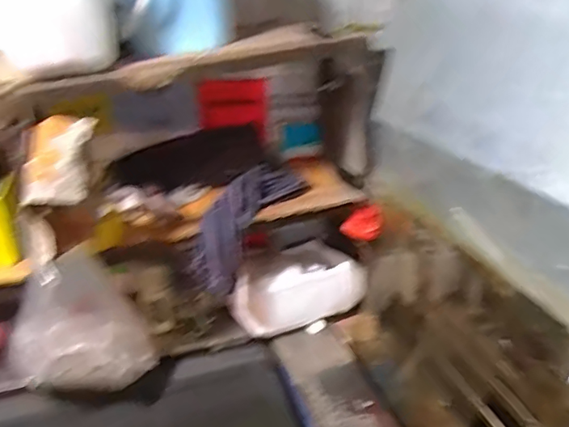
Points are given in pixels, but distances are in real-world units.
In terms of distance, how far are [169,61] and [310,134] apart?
44.7cm

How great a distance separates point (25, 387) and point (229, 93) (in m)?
0.693

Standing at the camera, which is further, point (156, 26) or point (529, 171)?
point (156, 26)

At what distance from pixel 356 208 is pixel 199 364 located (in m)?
0.441

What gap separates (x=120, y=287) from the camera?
1.205m

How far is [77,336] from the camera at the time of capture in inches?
33.75

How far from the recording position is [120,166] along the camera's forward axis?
112.2 cm

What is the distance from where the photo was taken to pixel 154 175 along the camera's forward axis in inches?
46.23

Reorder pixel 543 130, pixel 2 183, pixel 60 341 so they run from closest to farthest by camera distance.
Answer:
pixel 543 130
pixel 60 341
pixel 2 183

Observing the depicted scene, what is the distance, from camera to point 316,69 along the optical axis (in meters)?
1.140

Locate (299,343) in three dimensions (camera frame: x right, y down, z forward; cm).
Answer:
(3.1, 27.0, 110.7)

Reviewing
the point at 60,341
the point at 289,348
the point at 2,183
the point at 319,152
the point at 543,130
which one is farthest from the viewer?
the point at 319,152

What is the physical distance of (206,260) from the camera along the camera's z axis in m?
0.947

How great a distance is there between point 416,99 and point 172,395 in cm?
67.2

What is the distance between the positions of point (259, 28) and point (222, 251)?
18.44 inches

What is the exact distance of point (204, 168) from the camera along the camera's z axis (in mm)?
1227

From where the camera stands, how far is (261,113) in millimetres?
1194

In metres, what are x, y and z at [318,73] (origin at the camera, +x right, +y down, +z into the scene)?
(0.072, -0.302, 1.145)

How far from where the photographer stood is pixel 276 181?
3.575 ft

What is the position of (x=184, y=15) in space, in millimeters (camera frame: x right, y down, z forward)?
(-176, -349, 940)

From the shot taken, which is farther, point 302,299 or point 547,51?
point 302,299

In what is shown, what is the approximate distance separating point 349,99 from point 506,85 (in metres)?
0.414

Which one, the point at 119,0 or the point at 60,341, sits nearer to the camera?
the point at 60,341
